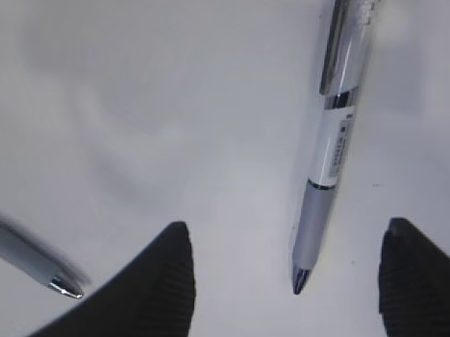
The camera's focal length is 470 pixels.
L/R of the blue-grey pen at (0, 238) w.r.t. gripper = left
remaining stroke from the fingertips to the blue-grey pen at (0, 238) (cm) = 9.8
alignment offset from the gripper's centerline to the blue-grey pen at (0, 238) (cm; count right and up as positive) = [-13.9, -7.2]
